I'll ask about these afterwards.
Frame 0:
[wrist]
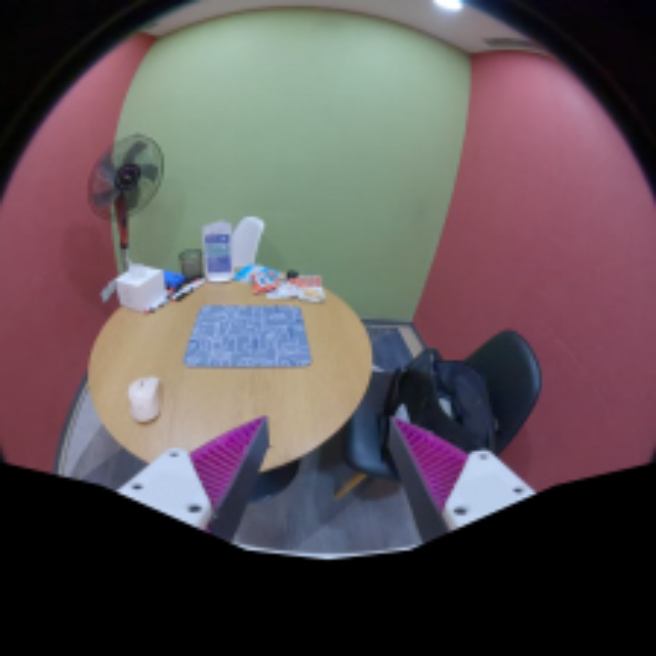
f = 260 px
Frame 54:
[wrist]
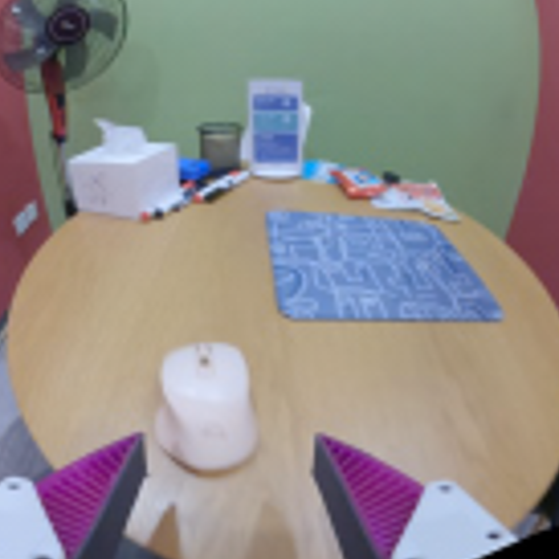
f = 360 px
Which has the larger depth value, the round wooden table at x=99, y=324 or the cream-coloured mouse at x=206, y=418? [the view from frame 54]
The round wooden table.

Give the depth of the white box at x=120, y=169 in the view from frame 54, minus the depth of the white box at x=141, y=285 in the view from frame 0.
-12.5 cm.

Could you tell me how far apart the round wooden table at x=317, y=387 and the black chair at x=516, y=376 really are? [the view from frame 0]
About 63.2 cm.

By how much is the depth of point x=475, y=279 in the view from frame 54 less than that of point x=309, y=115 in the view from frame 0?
63.1 cm.

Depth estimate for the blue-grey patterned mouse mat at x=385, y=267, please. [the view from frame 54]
About 45.0 cm.

